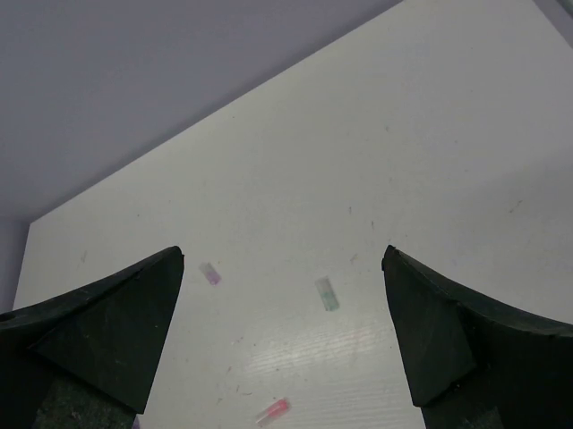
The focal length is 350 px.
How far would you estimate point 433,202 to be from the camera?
1.327 feet

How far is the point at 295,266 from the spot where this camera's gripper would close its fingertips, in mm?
319

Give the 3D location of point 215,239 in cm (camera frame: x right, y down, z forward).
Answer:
(-12.3, 4.3, 55.1)

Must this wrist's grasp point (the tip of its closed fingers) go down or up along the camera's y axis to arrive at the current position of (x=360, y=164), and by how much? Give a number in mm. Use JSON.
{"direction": "up", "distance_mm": 82}

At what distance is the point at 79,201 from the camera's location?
802 millimetres

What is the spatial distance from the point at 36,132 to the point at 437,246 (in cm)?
72.0

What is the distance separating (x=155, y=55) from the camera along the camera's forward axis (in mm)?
554

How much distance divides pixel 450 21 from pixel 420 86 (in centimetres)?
10.7

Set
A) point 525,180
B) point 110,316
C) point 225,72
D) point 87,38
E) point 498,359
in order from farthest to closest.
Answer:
point 225,72 > point 87,38 > point 525,180 > point 110,316 > point 498,359

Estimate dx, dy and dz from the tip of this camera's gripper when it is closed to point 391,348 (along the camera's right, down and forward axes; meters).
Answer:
(0.110, 0.126, 0.224)

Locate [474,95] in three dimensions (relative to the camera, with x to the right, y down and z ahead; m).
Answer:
(0.220, -0.143, 0.425)

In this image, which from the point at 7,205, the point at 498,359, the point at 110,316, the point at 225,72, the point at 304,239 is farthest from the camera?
the point at 7,205

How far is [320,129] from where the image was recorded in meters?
0.525

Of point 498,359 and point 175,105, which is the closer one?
point 498,359

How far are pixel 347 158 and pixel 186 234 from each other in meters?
0.295

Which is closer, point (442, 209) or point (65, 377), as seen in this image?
point (65, 377)

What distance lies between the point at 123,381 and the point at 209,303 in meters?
0.429

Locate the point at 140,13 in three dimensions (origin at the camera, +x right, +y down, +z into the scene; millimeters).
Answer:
(-218, -283, 495)

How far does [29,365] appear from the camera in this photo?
65 mm

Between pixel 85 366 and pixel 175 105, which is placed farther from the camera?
pixel 175 105

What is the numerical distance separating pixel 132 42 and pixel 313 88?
28.4 cm

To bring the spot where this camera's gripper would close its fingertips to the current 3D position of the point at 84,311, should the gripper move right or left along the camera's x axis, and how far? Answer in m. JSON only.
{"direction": "left", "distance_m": 0.044}

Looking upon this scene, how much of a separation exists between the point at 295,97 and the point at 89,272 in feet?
1.713

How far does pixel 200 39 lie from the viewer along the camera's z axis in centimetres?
54.2

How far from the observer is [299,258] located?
46.6 centimetres

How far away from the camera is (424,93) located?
45.9 centimetres

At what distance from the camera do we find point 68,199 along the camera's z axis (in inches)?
33.35
